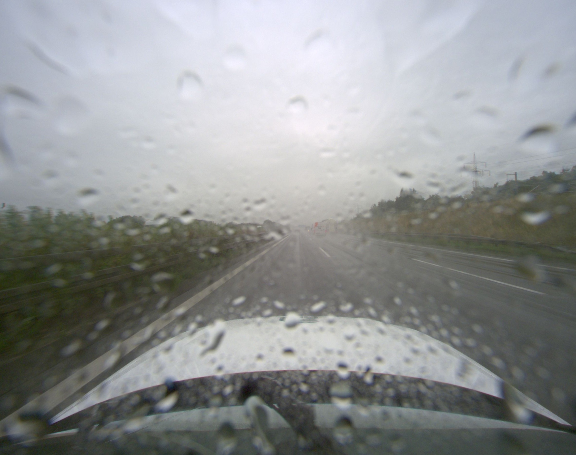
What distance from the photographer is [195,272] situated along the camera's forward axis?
799 centimetres

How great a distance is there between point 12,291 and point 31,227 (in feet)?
3.63

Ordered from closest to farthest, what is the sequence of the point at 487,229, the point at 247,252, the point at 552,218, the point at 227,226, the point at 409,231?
the point at 227,226, the point at 247,252, the point at 552,218, the point at 487,229, the point at 409,231

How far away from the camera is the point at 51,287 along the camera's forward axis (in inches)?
155

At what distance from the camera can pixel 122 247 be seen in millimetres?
6148

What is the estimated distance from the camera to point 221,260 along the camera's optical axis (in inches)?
427

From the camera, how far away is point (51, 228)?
14.1 ft

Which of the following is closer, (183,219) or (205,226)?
(183,219)

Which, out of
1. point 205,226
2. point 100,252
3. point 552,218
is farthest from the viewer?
point 552,218

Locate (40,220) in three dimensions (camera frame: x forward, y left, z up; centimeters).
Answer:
(424, 430, 13)

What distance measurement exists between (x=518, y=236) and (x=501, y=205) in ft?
29.7

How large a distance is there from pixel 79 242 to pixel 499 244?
20.1 metres

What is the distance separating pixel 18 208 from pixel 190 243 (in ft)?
17.6

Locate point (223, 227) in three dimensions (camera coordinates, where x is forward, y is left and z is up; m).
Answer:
(13.89, 3.76, -0.01)

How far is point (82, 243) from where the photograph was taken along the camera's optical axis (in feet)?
15.9

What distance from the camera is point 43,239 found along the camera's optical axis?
13.5ft

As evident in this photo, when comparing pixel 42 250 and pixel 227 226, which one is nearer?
pixel 42 250

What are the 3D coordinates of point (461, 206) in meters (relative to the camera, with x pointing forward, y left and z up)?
(30.35, -22.77, 2.76)

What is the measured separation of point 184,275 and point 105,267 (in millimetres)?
2650

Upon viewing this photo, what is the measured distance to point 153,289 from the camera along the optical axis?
598cm

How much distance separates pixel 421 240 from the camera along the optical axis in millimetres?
23332

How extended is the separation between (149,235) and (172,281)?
2.14 metres

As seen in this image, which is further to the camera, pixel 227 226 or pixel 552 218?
pixel 552 218
